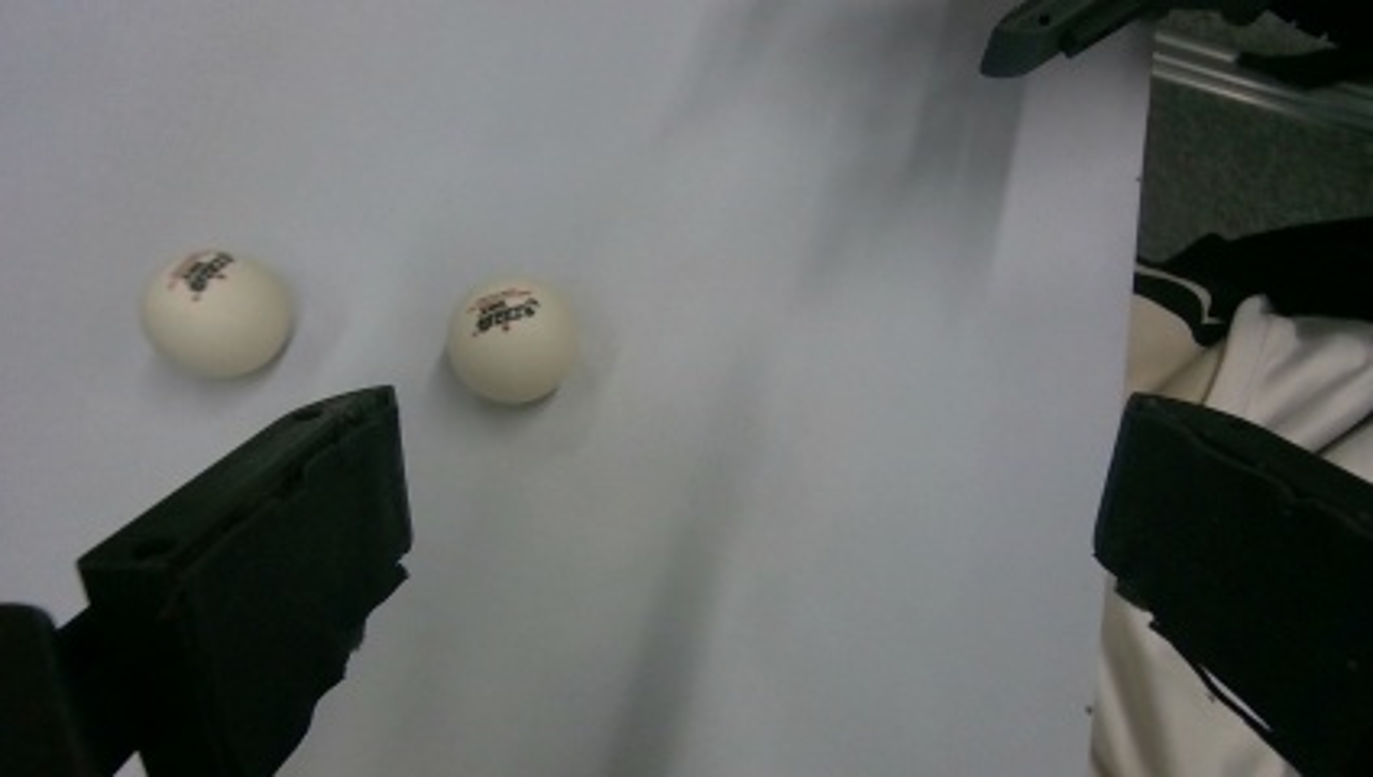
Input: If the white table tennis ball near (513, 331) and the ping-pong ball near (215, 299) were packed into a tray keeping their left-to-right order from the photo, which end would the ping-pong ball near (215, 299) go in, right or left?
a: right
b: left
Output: b
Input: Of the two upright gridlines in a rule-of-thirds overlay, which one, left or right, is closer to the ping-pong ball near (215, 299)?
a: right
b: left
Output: b
